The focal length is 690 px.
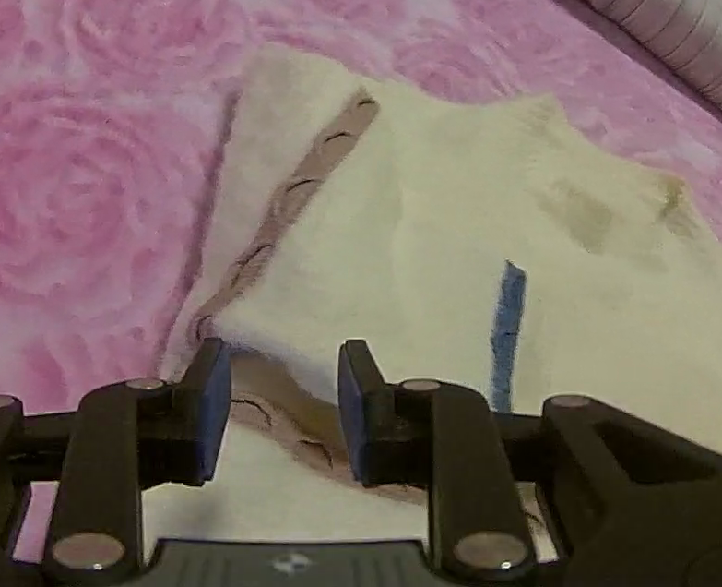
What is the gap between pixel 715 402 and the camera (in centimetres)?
38.3

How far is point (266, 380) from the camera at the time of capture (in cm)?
25.3

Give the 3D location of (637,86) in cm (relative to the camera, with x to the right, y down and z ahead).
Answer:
(25.1, -17.5, 56.3)

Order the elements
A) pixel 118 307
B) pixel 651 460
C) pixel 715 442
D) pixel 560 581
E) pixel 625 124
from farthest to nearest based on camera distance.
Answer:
pixel 625 124
pixel 715 442
pixel 118 307
pixel 651 460
pixel 560 581

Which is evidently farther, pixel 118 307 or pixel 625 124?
pixel 625 124

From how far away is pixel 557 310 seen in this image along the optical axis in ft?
1.185

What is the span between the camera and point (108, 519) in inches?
2.73

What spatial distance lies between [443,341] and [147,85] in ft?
0.652

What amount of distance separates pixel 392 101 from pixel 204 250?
163mm

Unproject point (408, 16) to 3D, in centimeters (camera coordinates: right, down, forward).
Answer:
(3.8, -19.9, 47.3)

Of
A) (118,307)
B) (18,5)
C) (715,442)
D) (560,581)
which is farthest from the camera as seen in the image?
(715,442)

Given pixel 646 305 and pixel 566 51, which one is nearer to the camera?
pixel 646 305

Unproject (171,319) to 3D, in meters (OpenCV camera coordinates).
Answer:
(-0.078, 0.012, 0.279)

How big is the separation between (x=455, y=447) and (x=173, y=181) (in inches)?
10.13

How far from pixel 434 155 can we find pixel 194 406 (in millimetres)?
299

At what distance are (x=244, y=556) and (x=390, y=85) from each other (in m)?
0.368

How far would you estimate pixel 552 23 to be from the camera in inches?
21.86

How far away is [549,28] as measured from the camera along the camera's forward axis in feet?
1.801

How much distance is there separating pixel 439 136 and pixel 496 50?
14.9 centimetres

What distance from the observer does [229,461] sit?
238mm

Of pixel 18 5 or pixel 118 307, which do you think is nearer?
pixel 118 307

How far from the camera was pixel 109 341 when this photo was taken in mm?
260

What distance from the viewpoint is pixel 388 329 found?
0.974 feet
